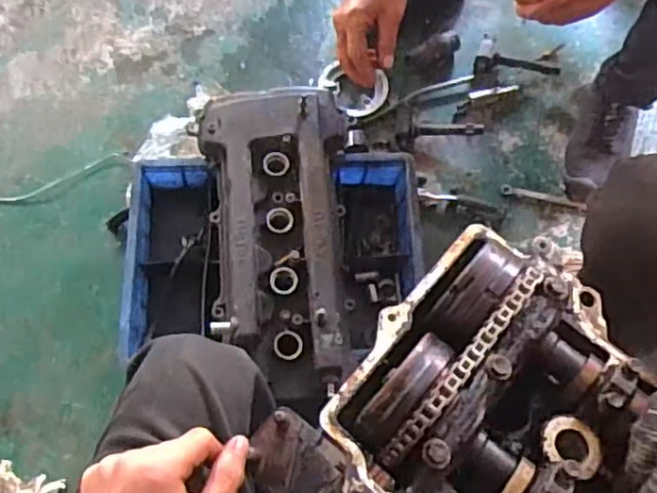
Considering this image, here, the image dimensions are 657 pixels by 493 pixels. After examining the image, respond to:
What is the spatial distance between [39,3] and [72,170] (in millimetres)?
414

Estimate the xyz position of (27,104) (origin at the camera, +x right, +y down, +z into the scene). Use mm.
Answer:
(-548, -259, 1134)

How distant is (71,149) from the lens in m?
1.104

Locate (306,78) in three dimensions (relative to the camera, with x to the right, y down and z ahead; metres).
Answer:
(-0.043, -0.307, 1.179)

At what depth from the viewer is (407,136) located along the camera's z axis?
1113 mm

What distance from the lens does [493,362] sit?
0.436 metres

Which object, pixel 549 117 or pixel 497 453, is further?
pixel 549 117

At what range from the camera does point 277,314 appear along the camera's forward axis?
0.843 meters

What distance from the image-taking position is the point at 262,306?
0.842 meters

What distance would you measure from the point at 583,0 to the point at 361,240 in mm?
491

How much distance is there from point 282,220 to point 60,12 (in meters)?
0.702

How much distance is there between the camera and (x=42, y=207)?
3.395ft

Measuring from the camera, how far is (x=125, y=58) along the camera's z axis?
1.181m

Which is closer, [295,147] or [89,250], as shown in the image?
[295,147]

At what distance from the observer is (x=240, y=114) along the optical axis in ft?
3.032

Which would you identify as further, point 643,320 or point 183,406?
point 643,320

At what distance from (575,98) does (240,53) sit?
60.2 cm

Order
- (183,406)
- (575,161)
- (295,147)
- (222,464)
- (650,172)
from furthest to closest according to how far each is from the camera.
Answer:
(575,161) → (295,147) → (650,172) → (183,406) → (222,464)

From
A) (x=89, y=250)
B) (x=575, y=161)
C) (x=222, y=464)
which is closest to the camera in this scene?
(x=222, y=464)

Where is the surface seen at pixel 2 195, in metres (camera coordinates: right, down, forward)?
(-0.559, -0.087, 1.065)

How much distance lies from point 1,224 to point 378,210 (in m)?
0.618

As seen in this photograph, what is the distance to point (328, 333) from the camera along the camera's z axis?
2.674ft

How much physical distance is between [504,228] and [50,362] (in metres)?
0.737
